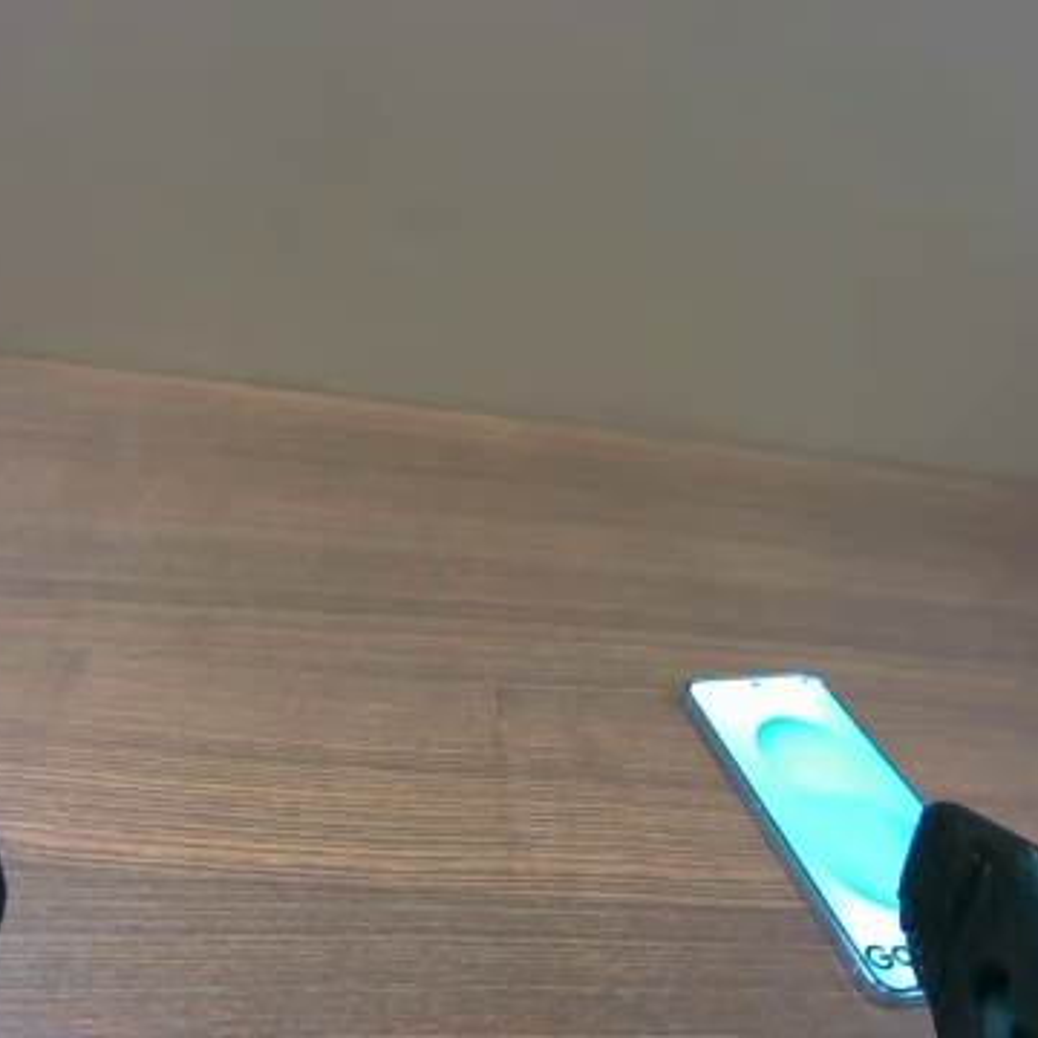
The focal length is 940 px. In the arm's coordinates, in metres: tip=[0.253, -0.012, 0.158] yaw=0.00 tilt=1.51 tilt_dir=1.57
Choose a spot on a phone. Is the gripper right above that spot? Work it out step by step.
Phone: at (837, 805)
Where the gripper would land: below the image
Error right in the image: about 0.171 m
Error up in the image: about 0.188 m
Image right, in the arm's axes = (cos(yaw), sin(yaw)) = (cos(0.00), sin(0.00)) = (1.000, 0.000)
Image up, in the arm's axes = (-sin(yaw), cos(yaw)) = (0.000, 1.000)
Move = error right * image right + error up * image up = 0.171 * (1.000, 0.000) + 0.188 * (0.000, 1.000) = (0.171, 0.188) m
New position = tip + move = (0.253, -0.012) + (0.171, 0.188) = (0.424, 0.176) m
Length of the move = sqrt(0.171^2 + 0.188^2) = 0.254 m
Lined up (within 0.02 m)? 0.254 >= 0.02, so no
